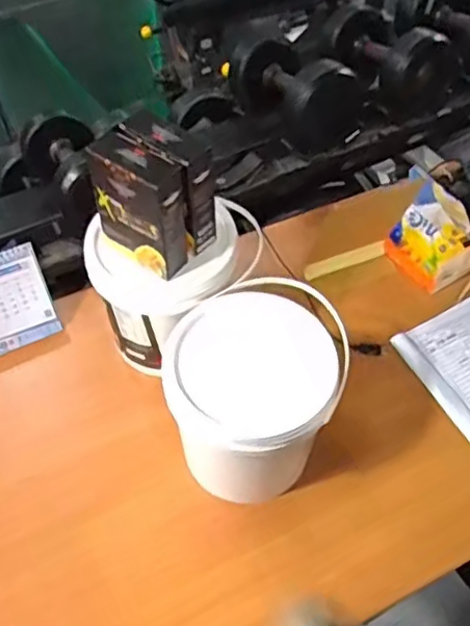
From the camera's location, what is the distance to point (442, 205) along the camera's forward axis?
3.620 feet

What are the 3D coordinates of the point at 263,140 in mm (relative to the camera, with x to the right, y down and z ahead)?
(56, -335, 1278)

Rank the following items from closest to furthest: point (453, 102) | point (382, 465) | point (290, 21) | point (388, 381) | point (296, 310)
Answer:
1. point (296, 310)
2. point (382, 465)
3. point (388, 381)
4. point (453, 102)
5. point (290, 21)

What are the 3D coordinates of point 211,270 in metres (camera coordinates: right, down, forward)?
(-0.029, -0.054, 0.839)

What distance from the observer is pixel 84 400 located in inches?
37.75

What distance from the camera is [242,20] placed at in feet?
7.096

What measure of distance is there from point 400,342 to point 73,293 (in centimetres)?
52.9

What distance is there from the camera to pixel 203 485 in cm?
82.4

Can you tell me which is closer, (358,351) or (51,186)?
(358,351)

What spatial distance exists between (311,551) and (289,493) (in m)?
0.078

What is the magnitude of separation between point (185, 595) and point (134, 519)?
111 mm

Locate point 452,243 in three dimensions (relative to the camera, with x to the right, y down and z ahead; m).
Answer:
(0.353, -0.113, 1.066)

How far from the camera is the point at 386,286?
111.1 cm

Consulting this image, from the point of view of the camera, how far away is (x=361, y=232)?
105.6 centimetres

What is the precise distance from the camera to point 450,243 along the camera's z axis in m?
1.067

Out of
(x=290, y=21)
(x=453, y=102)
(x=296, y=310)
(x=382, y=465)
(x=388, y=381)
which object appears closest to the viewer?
(x=296, y=310)

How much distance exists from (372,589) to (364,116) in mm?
886

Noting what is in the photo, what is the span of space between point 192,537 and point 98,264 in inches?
14.36

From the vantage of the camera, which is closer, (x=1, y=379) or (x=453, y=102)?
(x=1, y=379)

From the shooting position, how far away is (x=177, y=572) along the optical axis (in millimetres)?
802

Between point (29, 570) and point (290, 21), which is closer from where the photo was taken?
point (29, 570)

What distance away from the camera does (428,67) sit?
1286 mm

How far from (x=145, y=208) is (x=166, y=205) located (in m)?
0.031
